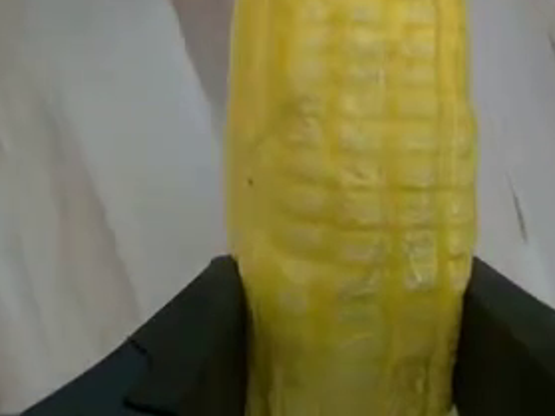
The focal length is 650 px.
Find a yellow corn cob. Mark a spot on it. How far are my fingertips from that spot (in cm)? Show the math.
Where the fingertips would meet: at (346, 288), depth ≈ 10.9 cm
Yellow corn cob: at (351, 154), depth ≈ 8.3 cm
Forward = object depth − fingertip depth = 8.3 − 10.9 = -2.6 cm
Right of the fingertips ≈ -0.2 cm
Down from the fingertips ≈ -2.2 cm
Total distance = √(forward² + right² + down²) = √((-2.6)² + (-0.2)² + (-2.2)²) = 3.4 cm
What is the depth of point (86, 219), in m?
0.216
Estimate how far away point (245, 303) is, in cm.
9.1
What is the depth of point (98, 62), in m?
0.219
